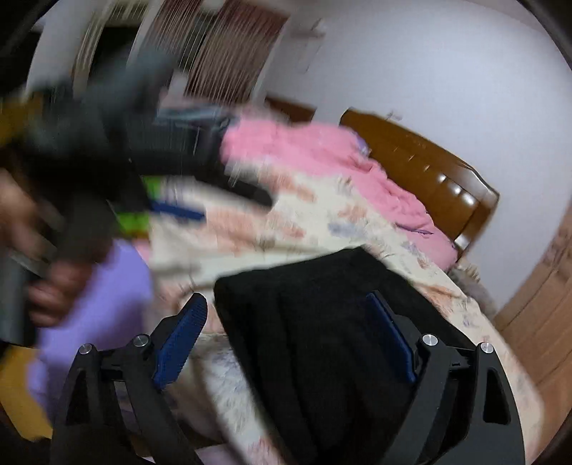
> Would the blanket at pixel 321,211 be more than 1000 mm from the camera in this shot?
no
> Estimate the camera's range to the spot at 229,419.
128 mm
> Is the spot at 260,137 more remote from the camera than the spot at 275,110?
no
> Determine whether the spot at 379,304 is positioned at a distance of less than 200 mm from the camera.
yes
